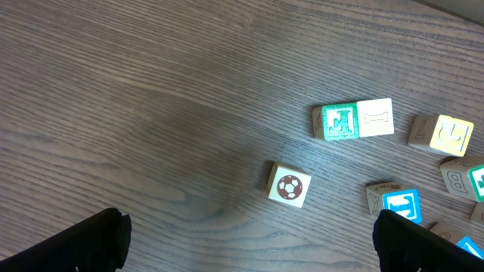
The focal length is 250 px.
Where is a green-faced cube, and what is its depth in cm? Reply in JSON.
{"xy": [335, 117], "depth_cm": 20.9}
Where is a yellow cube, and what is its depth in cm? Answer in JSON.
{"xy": [441, 132], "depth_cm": 20.8}
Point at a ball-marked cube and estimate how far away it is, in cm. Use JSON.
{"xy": [288, 184], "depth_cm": 21.1}
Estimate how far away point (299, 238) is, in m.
0.243
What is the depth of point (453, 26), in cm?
23.7
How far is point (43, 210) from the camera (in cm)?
24.5
